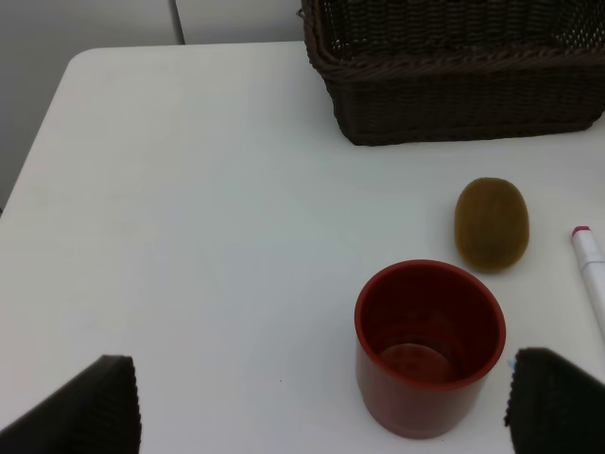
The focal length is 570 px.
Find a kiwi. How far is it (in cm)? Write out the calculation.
Position in the image: (491, 222)
Edge pixels: (454, 225), (528, 225)
Size in the image = 528 − 454 = 74 px
Physical size ≈ 5.5 cm
Distance from the camera = focal length × physical size ÷ size in the image = 570 × 5.5 ÷ 74 = 42.4 cm
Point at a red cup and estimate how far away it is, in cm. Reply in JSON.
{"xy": [430, 345], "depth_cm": 39.8}
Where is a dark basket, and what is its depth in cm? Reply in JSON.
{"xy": [454, 95], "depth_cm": 48.8}
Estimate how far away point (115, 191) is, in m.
0.52
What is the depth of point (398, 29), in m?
0.62
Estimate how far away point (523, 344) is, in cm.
41.0
